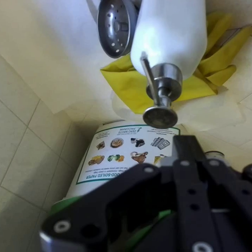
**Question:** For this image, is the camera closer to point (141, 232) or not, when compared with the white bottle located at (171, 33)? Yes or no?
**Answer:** Yes.

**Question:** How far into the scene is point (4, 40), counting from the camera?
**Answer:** The camera sees point (4, 40) at a depth of 39.6 cm.

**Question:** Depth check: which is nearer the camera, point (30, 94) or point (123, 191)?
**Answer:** Weighing point (30, 94) against point (123, 191) for camera distance, the nearer is point (123, 191).

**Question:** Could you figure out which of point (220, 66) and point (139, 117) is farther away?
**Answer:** Checking point (220, 66) against point (139, 117), the farther from the camera turns out to be point (139, 117).

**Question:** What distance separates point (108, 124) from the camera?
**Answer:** From where the picture was taken, point (108, 124) is about 56.0 cm away.

